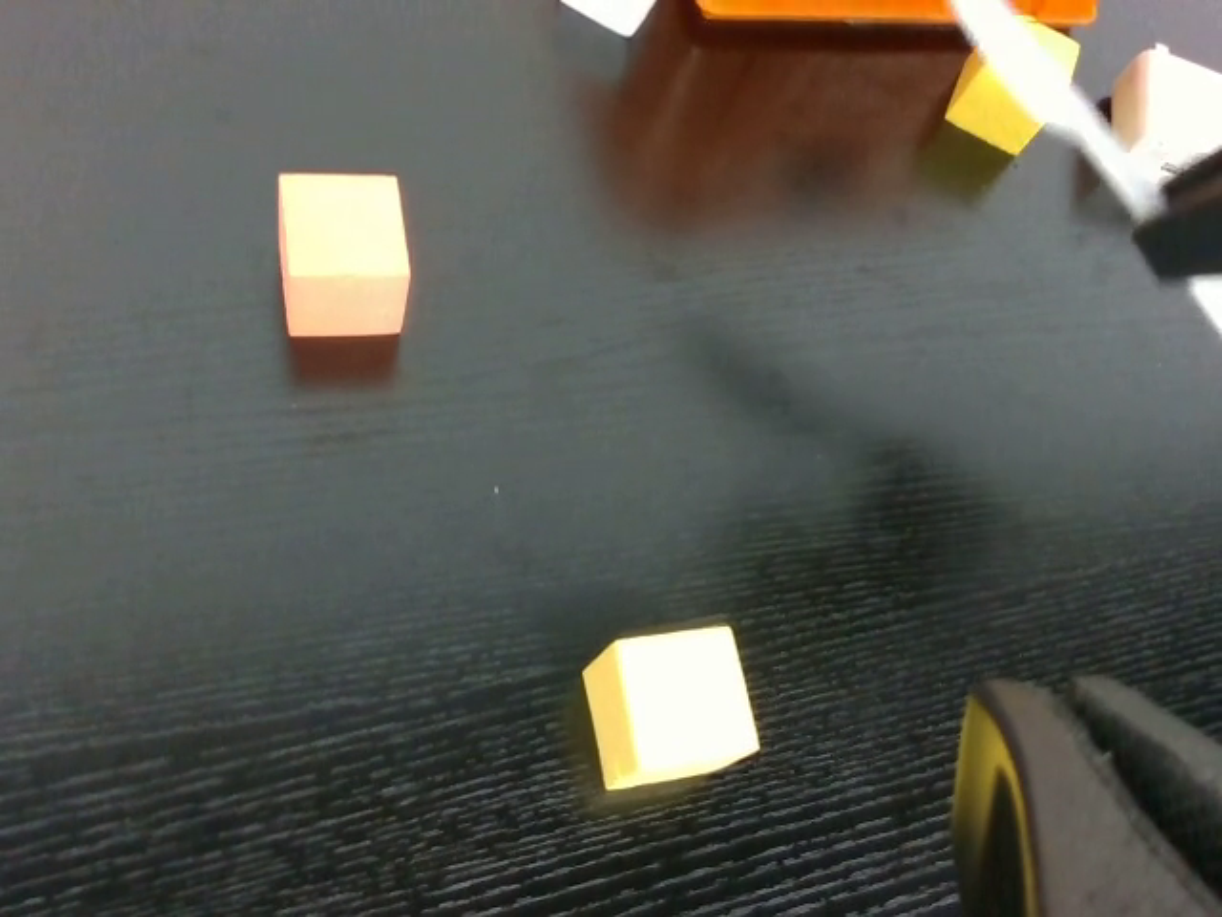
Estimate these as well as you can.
If the arm on the image's right takes whichever of the two is further right, which does it take, the orange cube located at (x=346, y=268) or the yellow block located at (x=669, y=698)?
the yellow block
Held up as a printed transparency and seen from its reverse side, which side of the orange cube located at (x=346, y=268) would the yellow block located at (x=669, y=698) be on, right or left?
left
